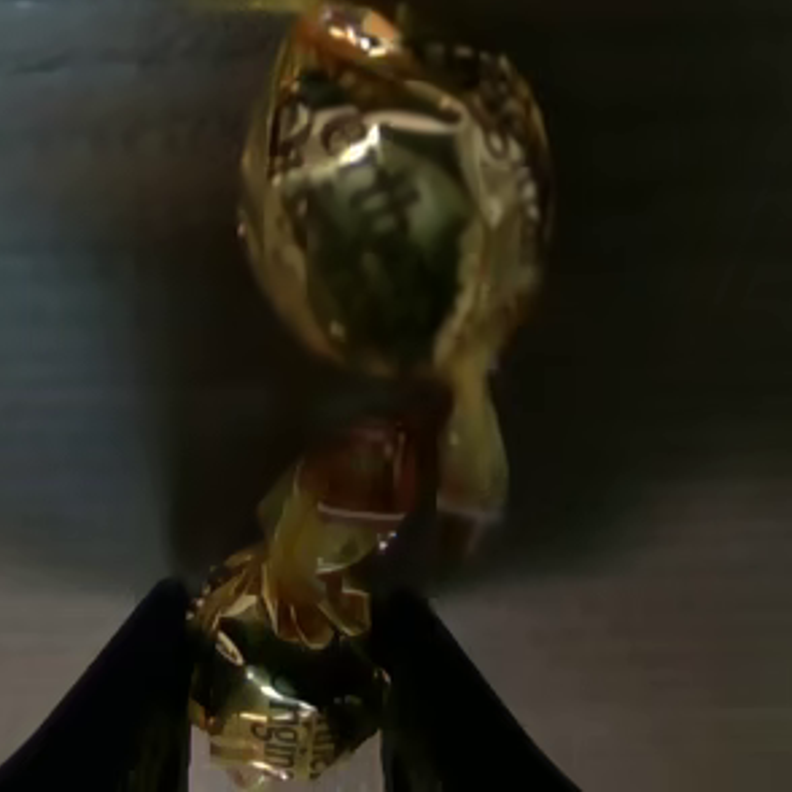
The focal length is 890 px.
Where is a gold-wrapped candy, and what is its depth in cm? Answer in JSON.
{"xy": [394, 160], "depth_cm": 5.8}
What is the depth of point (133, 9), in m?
0.066
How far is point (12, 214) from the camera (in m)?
0.075
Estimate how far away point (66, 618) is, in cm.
10.4
